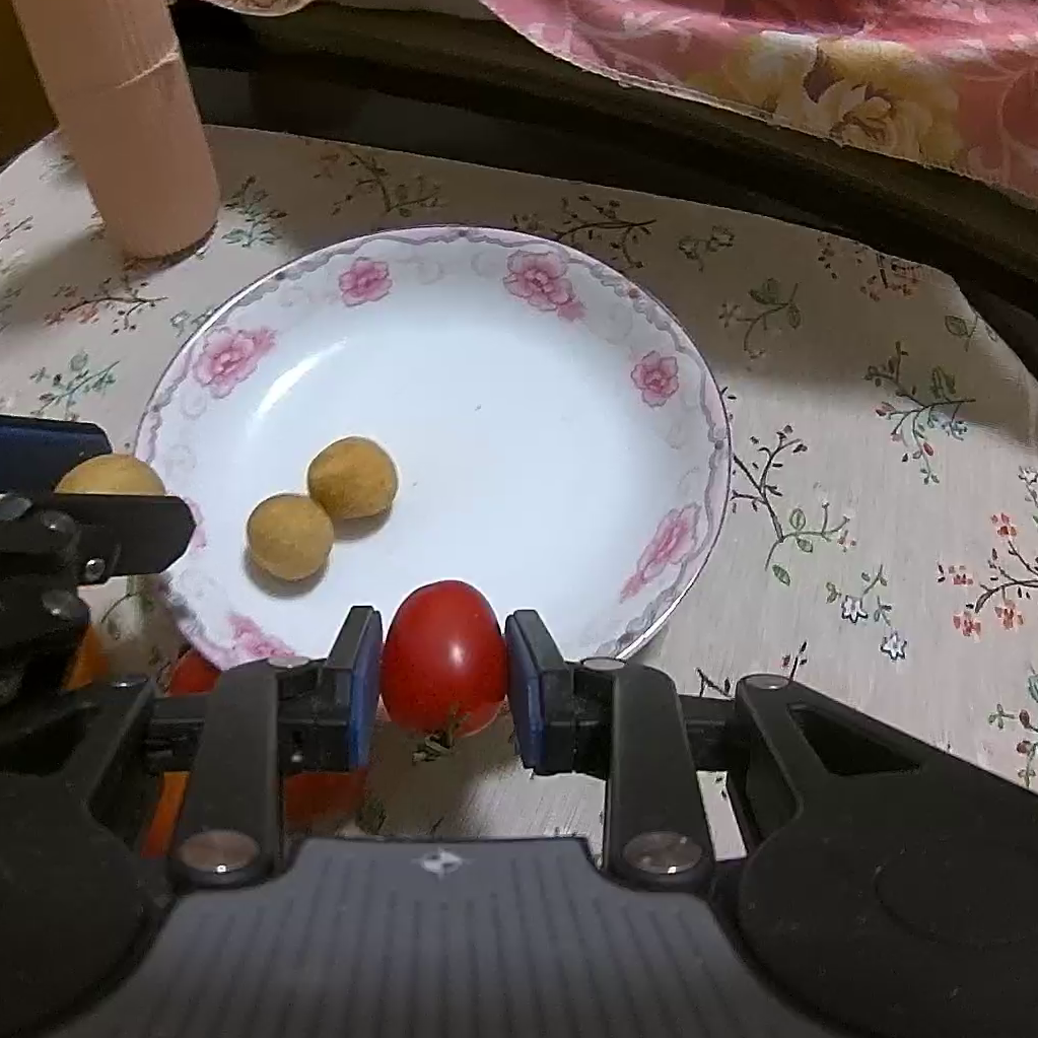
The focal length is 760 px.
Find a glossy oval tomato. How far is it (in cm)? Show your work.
Location: (445, 651)
Endpoints: (443, 581), (443, 733)
Apparent size = 733 - 581 = 152 px
Real size ≈ 2.8 cm
Depth = focal length × real size / apparent size = 760 × 2.8 / 152 = 14.0 cm
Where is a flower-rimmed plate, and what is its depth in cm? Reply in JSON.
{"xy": [547, 413], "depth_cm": 25.4}
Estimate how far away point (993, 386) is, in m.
0.23
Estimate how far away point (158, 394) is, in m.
0.24
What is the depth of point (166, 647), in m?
0.22
